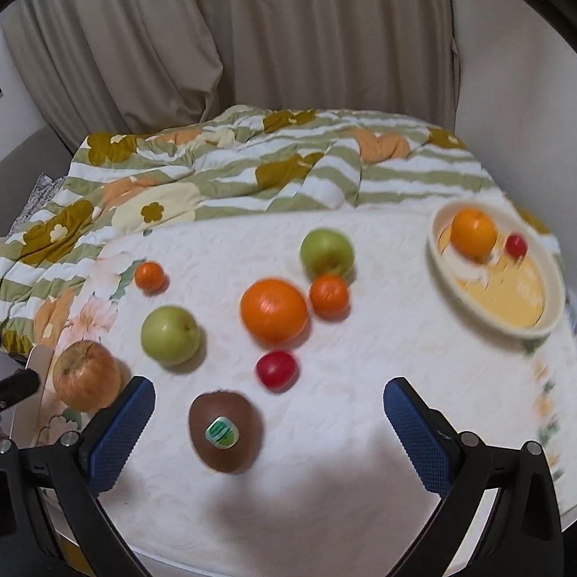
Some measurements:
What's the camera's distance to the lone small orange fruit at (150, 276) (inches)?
11.0 inches

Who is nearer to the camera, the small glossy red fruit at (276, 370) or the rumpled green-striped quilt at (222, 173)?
the small glossy red fruit

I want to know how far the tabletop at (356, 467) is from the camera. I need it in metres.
0.172 metres

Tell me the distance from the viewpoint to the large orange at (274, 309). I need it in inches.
8.4 inches

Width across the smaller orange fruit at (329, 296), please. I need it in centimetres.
3.6 centimetres

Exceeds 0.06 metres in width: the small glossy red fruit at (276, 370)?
no

